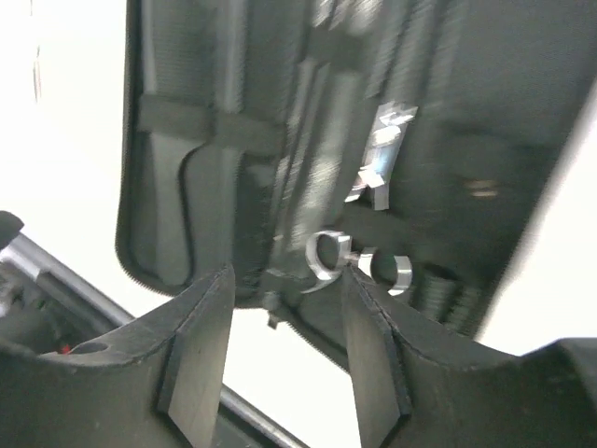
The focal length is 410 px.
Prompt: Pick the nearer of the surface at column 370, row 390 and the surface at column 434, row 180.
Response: the surface at column 370, row 390

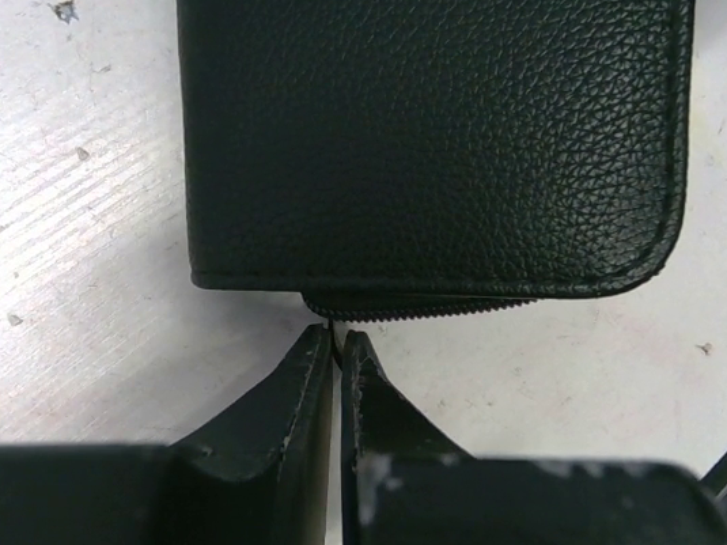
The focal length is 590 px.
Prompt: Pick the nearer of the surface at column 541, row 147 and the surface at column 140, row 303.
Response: the surface at column 541, row 147

